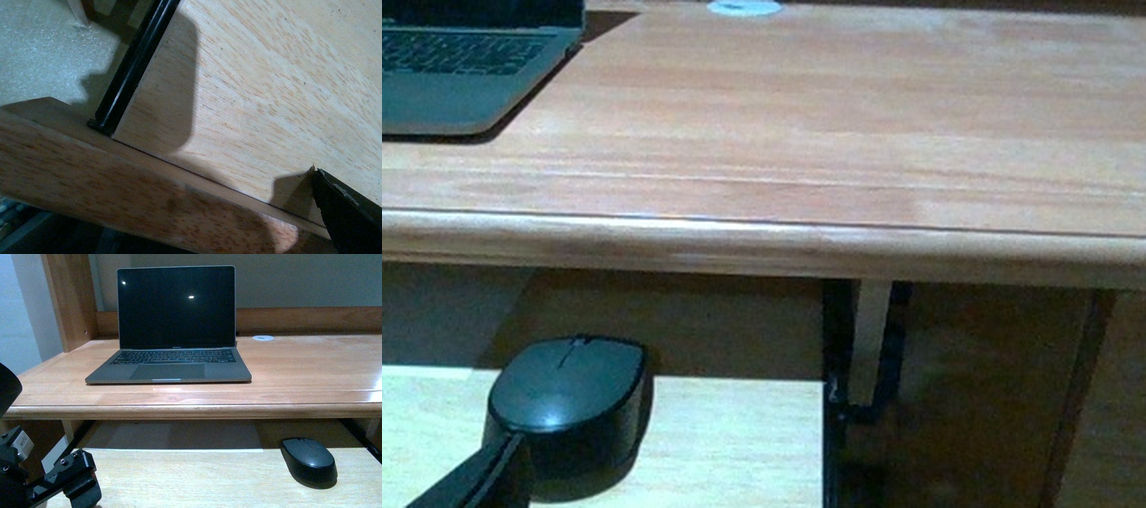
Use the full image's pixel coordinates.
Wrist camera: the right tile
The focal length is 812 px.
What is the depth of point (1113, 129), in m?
0.433
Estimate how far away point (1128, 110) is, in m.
0.463
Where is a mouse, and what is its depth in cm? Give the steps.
Pixel: (572, 393)
Opposite edges: (488, 418), (646, 418)
Size in pixels = 646 - 488 = 158 px
Real size ≈ 5.7 cm
Depth = focal length × real size / size in pixels = 812 × 5.7 / 158 = 29.3 cm
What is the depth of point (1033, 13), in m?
0.680
